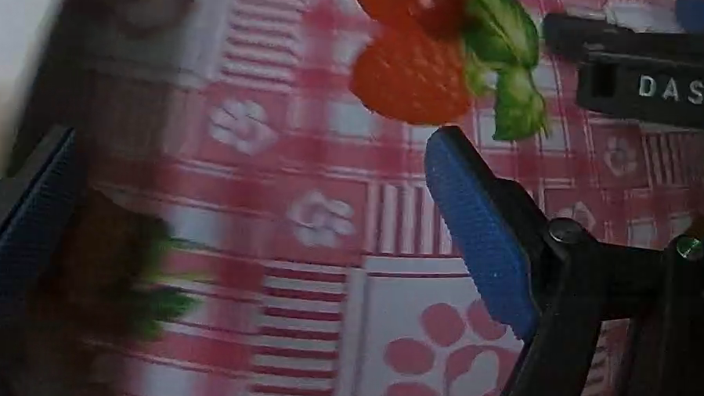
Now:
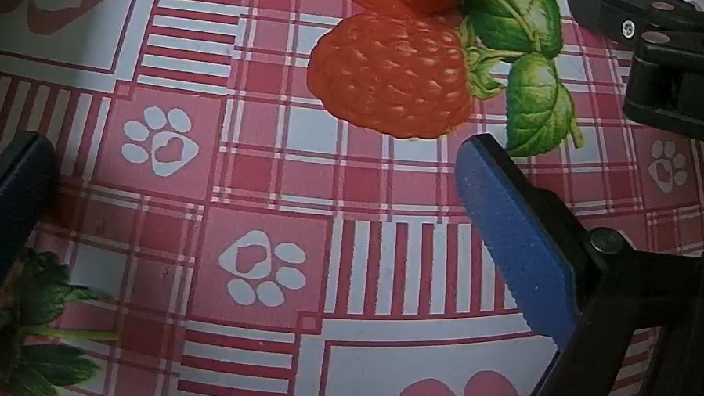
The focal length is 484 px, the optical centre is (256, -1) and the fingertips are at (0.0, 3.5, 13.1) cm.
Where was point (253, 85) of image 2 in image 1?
[308, 85]
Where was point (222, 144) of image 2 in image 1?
[288, 128]
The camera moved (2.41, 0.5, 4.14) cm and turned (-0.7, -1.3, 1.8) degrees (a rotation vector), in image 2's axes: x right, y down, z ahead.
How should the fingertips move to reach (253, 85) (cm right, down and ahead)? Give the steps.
Same point in image 1: (308, 85)
Lens distortion: small
Corrected for the turn = (308, 85) rotated by (0.7, 1.3, -1.8) degrees = (322, 77)
Parallax in x = 322 - 253 = 69 px
Pixels from centre = 322 - 256 = 66 px
Depth = (focal length * move right - pixels from centre * move ahead) / parallax = (484 * 2.41 - 66 * 4.14) / 69 = (1166.44 - 273.24) / 69 = 893.2 / 69 = 12.9 cm
Right of the camera = (x - centre x) * depth / focal length = (253 - 256) * 12.9 / 484 = -0.1 cm
Down from the camera = (y - centre y) * depth / focal length = (85 - (-1)) * 12.9 / 484 = 2.3 cm
From the fingertips = (right, down, depth) - fingertips = (-0.1, 2.3, 12.9) - (0.0, 3.5, 13.1) = (-0.1, -1.2, -0.2) cm
Between the fingers? maybe
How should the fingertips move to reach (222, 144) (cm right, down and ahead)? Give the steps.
Same point in image 1: (288, 128)
Lens distortion: small
Corrected for the turn = (288, 128) rotated by (0.7, 1.3, -1.8) degrees = (303, 121)
Parallax in x = 303 - 222 = 81 px
Pixels from centre = 303 - 256 = 47 px
Depth = (focal length * move right - pixels from centre * move ahead) / parallax = (484 * 2.41 - 47 * 4.14) / 81 = (1166.44 - 194.58) / 81 = 971.86 / 81 = 12.0 cm
Right of the camera = (x - centre x) * depth / focal length = (222 - 256) * 12.0 / 484 = -0.8 cm
Down from the camera = (y - centre y) * depth / focal length = (144 - (-1)) * 12.0 / 484 = 3.6 cm
From the fingertips = (right, down, depth) - fingertips = (-0.8, 3.6, 12.0) - (0.0, 3.5, 13.1) = (-0.8, 0.1, -1.1) cm
Between the fingers? yes
